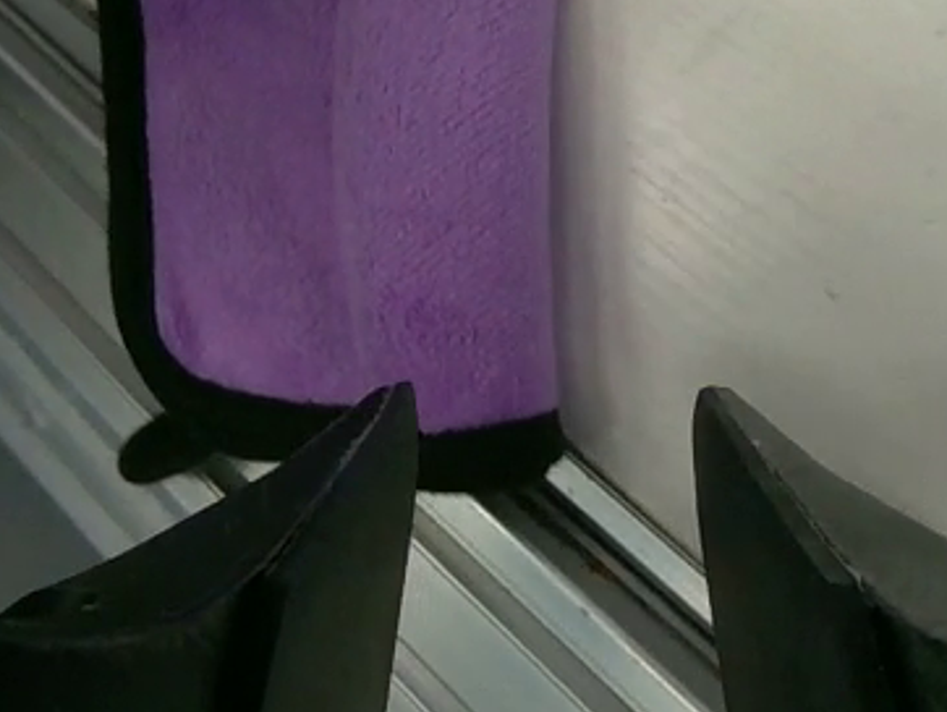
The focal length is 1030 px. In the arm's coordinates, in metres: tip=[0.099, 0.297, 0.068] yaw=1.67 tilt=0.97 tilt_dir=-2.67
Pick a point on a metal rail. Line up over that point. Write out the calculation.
Metal rail: pixel (19, 352)
Going straight down, the gripper lands at: (690, 380)
Error right in the picture ≈ -0.192 m
Error up in the picture ≈ 0.000 m
Picture right, in the arm's axes = (cos(yaw), sin(yaw)) = (cos(1.67), sin(1.67)) = (-0.099, 0.995)
Picture up, in the arm's axes = (-sin(yaw), cos(yaw)) = (-0.995, -0.099)
Move = error right · picture right + error up · picture up = -0.192 · (-0.099, 0.995) + 0.000 · (-0.995, -0.099) = (0.019, -0.191) m
Goal = tip + move = (0.099, 0.297) + (0.019, -0.191) = (0.118, 0.106) m
Length of the move = √(0.019² + (-0.191)²) = 0.192 m
Lined up to begin with (within 0.02 m)? 0.192 ≥ 0.02, so no
